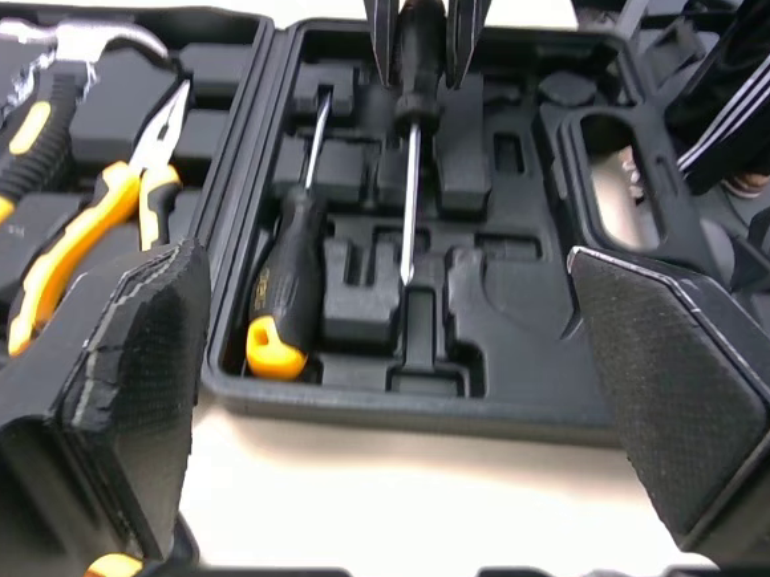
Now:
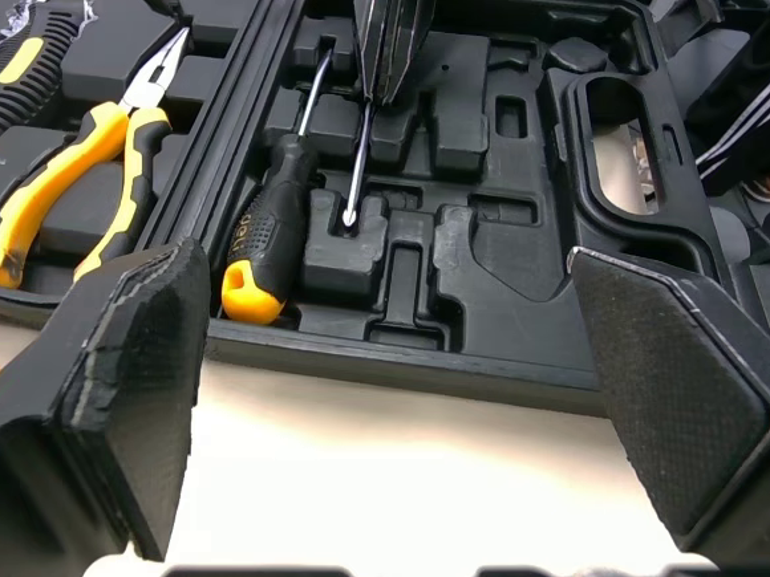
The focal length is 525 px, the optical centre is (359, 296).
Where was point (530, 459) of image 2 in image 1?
[555, 496]
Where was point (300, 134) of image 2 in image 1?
[308, 185]
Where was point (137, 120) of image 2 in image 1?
[149, 180]
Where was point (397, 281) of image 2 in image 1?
[413, 326]
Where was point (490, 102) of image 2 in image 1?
[488, 140]
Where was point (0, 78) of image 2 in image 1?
[11, 146]
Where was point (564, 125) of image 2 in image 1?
[562, 161]
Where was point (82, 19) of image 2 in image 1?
[86, 81]
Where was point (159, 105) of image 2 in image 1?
[170, 163]
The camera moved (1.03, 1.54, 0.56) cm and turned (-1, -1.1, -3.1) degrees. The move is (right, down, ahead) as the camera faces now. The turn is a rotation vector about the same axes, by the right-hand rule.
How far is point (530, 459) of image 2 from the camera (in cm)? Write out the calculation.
Match in image 1: (555, 496)
Lens distortion: small
With the camera's turn undone = (555, 496) rotated by (1, 1.1, 3.1) degrees = (554, 498)
Parallax in y = 498 - 459 = 39 px
Pixels from centre = 498 - 296 = 202 px
Depth = (focal length · move down - pixels from centre · move ahead) / parallax = (525 · 1.54 - 202 · 0.56) / 39 = (808.5 - 113.12) / 39 = 695.38 / 39 = 17.8 cm
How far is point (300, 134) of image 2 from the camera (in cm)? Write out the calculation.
Match in image 1: (308, 185)
Lens distortion: small
With the camera's turn undone = (308, 185) rotated by (1, 1.1, 3.1) degrees = (324, 173)
Parallax in y = 173 - 134 = 39 px
Pixels from centre = 173 - 296 = -123 px
Depth = (focal length · move down - pixels from centre · move ahead) / parallax = (525 · 1.54 - (-123) · 0.56) / 39 = (808.5 - (-68.88)) / 39 = 877.38 / 39 = 22.5 cm
